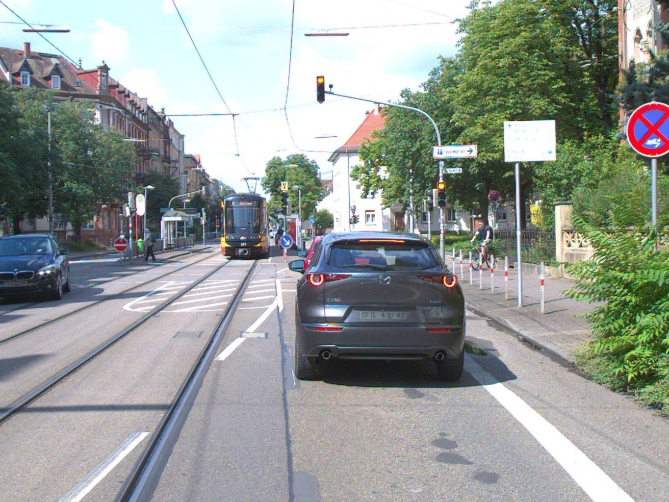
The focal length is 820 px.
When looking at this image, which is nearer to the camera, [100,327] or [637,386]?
[637,386]

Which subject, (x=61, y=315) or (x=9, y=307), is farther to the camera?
(x=9, y=307)

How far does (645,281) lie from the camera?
8.06 m

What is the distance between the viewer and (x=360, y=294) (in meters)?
8.13

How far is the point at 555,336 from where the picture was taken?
12533mm

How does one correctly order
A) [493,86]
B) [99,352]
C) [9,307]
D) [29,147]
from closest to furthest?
[99,352] < [9,307] < [493,86] < [29,147]

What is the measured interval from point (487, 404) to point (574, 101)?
100 feet

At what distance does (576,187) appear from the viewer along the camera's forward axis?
2230 cm

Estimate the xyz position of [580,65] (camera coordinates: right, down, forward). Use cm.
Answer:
(1111, -797, 3682)

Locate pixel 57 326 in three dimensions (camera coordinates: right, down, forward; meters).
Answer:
(-4.63, 1.20, 13.88)

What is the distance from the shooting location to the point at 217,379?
28.2ft

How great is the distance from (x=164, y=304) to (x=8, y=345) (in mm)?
6381

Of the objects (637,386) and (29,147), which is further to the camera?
(29,147)

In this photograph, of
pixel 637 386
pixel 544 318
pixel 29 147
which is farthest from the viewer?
pixel 29 147

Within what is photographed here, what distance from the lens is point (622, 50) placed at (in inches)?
1259

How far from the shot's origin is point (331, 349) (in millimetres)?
8294

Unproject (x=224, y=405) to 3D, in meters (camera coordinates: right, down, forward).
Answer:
(-0.99, 1.31, 7.42)

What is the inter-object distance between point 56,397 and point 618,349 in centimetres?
586

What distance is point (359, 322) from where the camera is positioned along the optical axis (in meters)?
8.14

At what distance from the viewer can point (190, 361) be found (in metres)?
9.82

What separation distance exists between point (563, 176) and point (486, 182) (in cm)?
2504

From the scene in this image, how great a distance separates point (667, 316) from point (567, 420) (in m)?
1.64

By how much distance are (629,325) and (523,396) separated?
4.89 ft
